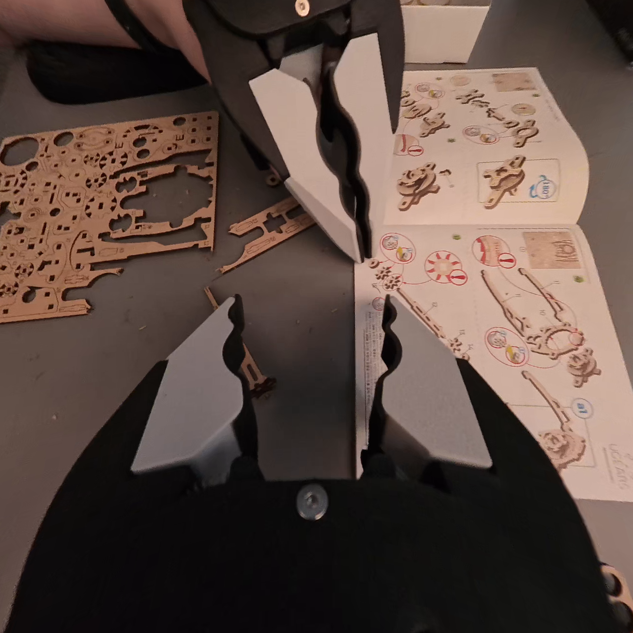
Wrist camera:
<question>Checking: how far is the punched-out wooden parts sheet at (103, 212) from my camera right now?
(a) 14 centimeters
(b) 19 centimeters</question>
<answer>(b) 19 centimeters</answer>
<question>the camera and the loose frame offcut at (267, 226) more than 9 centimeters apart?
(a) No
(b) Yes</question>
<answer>(b) Yes</answer>
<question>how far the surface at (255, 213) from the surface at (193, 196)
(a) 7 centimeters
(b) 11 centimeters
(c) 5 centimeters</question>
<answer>(c) 5 centimeters</answer>
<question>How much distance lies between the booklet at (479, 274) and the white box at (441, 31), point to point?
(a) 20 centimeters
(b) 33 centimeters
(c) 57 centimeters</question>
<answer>(a) 20 centimeters</answer>
